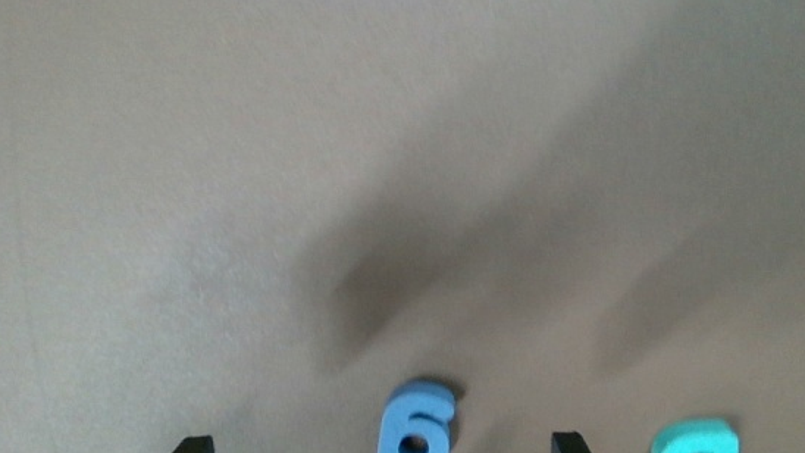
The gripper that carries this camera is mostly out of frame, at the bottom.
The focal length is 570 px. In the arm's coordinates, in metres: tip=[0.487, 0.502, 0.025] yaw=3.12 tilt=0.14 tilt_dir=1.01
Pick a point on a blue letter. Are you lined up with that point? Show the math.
Blue letter: pixel (413, 449)
Spot straight below the gripper: (392, 402)
Error right in the picture ~ 0.006 m
Error up in the picture ~ -0.021 m
Picture right, in the arm's axes = (cos(yaw), sin(yaw)) = (cos(3.12), sin(3.12)) = (-1.000, 0.022)
Picture up, in the arm's axes = (-sin(yaw), cos(yaw)) = (-0.022, -1.000)
Move = error right * picture right + error up * picture up = 0.006 * (-1.000, 0.022) + (-0.021) * (-0.022, -1.000) = (-0.006, 0.021) m
Goal = tip + move = (0.487, 0.502) + (-0.006, 0.021) = (0.481, 0.523) m
Distance to move = sqrt((-0.006)**2 + 0.021**2) = 0.022 m
Lined up (within 0.02 m)? 0.022 >= 0.02, so no
